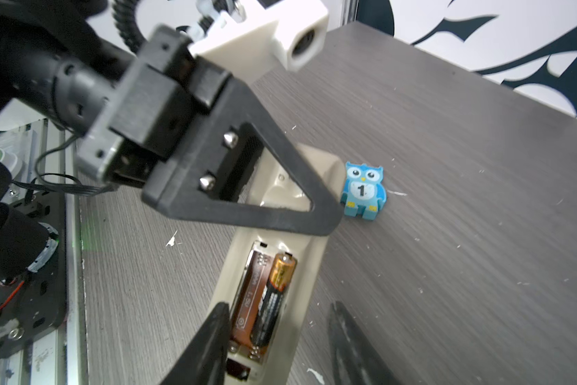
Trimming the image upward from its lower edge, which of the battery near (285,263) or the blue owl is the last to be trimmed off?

the blue owl

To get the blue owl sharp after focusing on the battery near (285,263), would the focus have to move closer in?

no

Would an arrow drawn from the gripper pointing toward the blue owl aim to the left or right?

right

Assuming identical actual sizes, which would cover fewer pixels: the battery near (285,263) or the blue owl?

the blue owl

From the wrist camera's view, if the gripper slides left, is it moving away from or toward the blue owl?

away from

